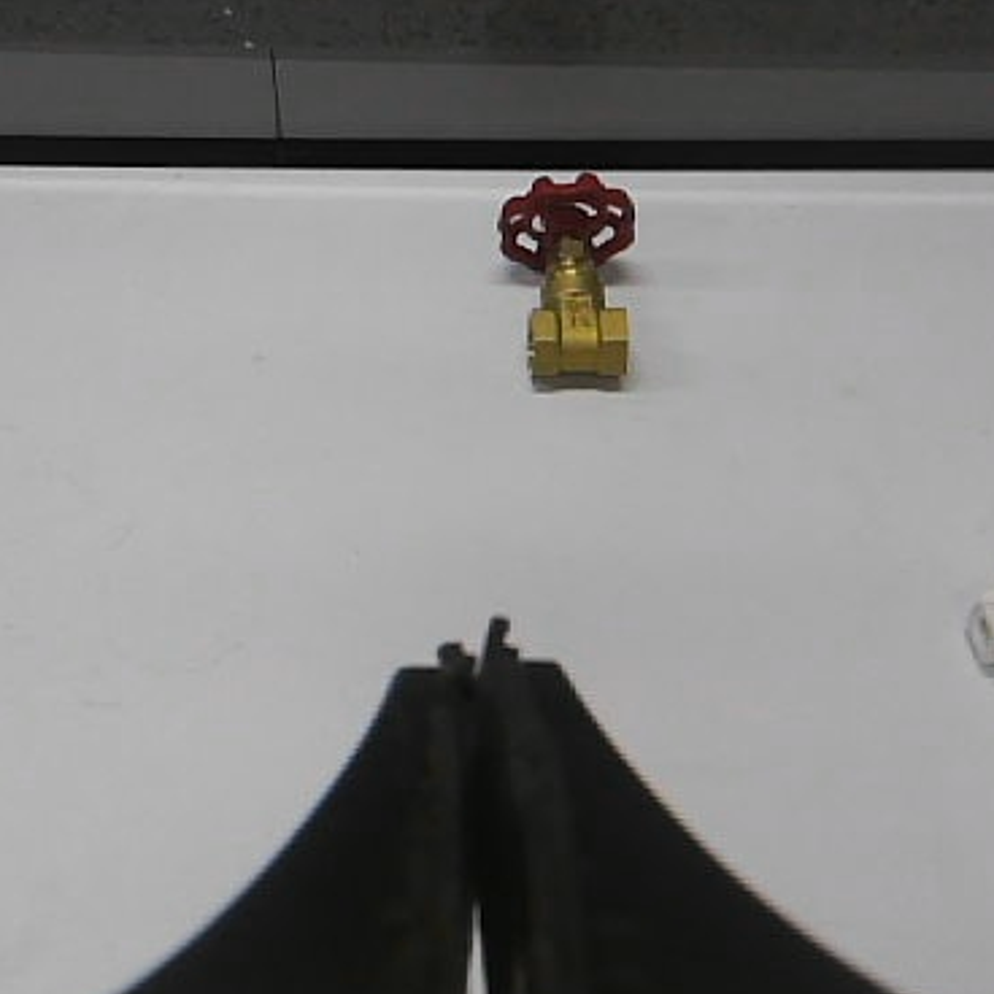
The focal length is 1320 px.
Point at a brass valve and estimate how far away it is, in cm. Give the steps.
Position in the image: (565, 230)
Opposite edges: (567, 185), (567, 376)
Size in pixels = 376 - 185 = 191 px
Actual size ≈ 7.3 cm
Depth = focal length × actual size / size in pixels = 1320 × 7.3 / 191 = 50.5 cm
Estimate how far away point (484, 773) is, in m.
0.111
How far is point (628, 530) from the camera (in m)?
0.430
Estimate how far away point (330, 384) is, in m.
0.473
